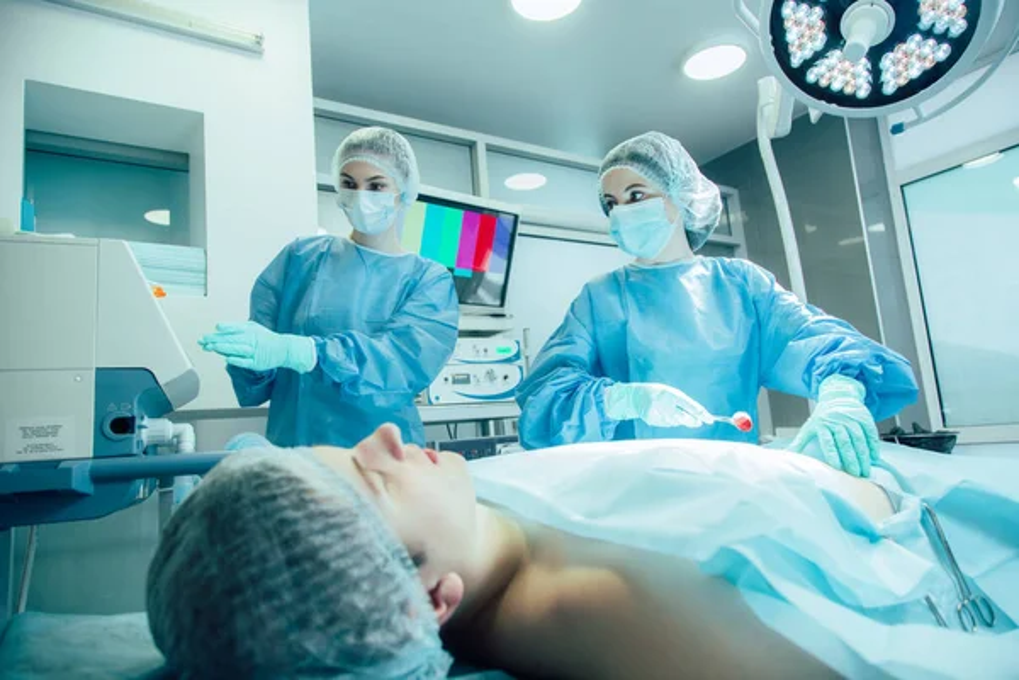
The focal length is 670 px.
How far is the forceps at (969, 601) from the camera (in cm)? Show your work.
Edges: (922, 507), (993, 626)
True size: about 18.2 cm
Size in the image = sqrt((993 - 922)^2 + (626 - 507)^2) = 139 px
Distance from the camera = focal length * true size / size in the image = 670 * 18.2 / 139 = 87.7 cm
